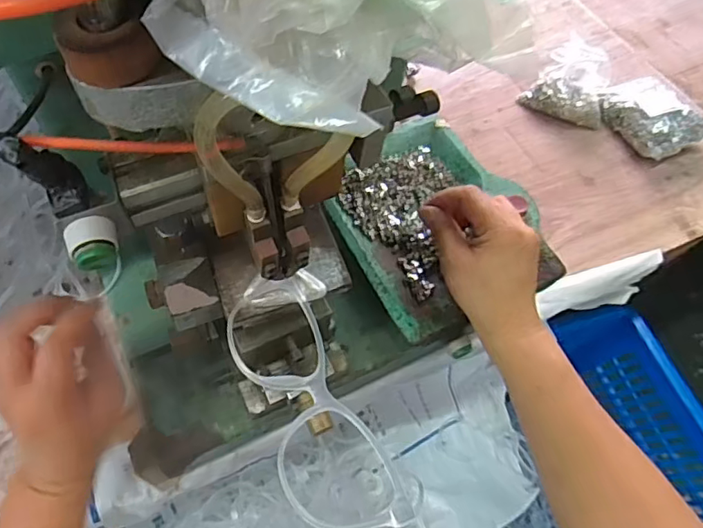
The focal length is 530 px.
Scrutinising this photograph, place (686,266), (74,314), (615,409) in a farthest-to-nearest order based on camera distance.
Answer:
(686,266) > (615,409) > (74,314)

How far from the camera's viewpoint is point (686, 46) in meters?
0.703

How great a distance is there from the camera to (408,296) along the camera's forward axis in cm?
45.0

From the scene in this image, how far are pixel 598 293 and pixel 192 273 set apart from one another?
0.404 metres

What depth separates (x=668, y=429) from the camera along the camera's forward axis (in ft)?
3.100

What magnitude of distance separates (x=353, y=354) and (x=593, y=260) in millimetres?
274

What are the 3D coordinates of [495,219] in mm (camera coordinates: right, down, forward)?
(98, -35, 405)

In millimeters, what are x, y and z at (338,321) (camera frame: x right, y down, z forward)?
(-16, 46, 463)

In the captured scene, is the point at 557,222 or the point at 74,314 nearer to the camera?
the point at 74,314

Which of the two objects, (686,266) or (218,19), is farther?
(686,266)

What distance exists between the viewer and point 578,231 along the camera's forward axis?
0.583 m

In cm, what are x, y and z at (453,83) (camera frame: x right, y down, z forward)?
(11.7, -22.1, 65.3)

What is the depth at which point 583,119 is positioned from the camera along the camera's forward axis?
0.618 meters

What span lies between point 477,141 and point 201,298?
41.4 cm

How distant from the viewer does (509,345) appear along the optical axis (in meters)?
0.403

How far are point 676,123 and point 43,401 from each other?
633 mm

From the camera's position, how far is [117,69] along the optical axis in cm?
15.9

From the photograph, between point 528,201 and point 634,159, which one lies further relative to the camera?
point 634,159

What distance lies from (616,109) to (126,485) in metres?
0.608

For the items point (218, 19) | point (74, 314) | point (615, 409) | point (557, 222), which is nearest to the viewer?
point (218, 19)

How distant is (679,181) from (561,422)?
1.149 feet

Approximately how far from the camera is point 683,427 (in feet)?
2.985

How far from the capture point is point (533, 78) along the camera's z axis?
64.3 cm
